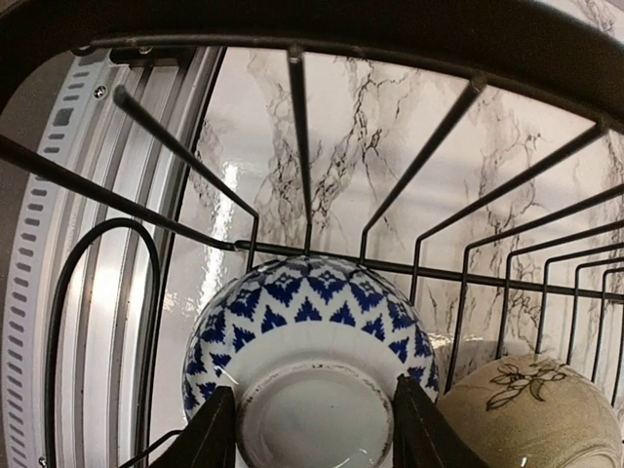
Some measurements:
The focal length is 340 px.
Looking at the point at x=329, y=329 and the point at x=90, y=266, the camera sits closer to the point at x=329, y=329.
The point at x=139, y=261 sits eighteen centimetres from the camera.
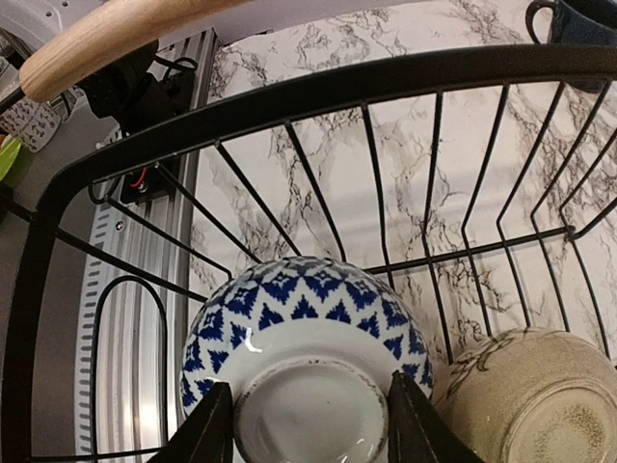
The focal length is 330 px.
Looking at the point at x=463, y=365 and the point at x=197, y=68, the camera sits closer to the point at x=463, y=365.
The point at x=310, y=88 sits ten centimetres from the camera.
